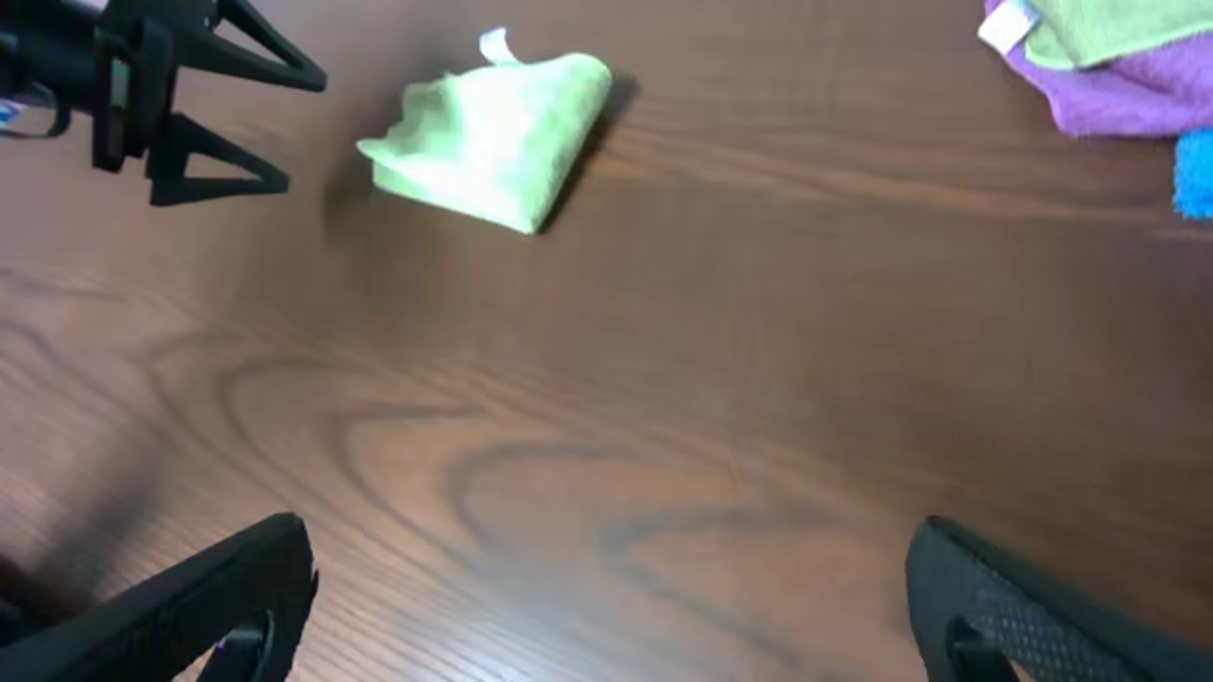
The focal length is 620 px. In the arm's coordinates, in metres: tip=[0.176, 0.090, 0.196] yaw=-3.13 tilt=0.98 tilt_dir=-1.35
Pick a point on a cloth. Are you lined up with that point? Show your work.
Cloth: pixel (1092, 31)
Spot straight below the gripper: (740, 643)
Gap right in the picture ≈ 0.221 m
Gap up in the picture ≈ 0.291 m
Picture right, in the arm's axes = (cos(yaw), sin(yaw)) = (cos(-3.13), sin(-3.13)) = (-1.000, -0.012)
Picture up, in the arm's axes = (-sin(yaw), cos(yaw)) = (0.012, -1.000)
Move = gap right · picture right + gap up · picture up = 0.221 · (-1.000, -0.012) + 0.291 · (0.012, -1.000) = (-0.218, -0.294) m
New position = tip + move = (0.176, 0.090) + (-0.218, -0.294) = (-0.042, -0.204) m
Length of the move = √((-0.218)² + (-0.294)²) = 0.366 m
Lined up (within 0.02 m)? 0.366 ≥ 0.02, so no
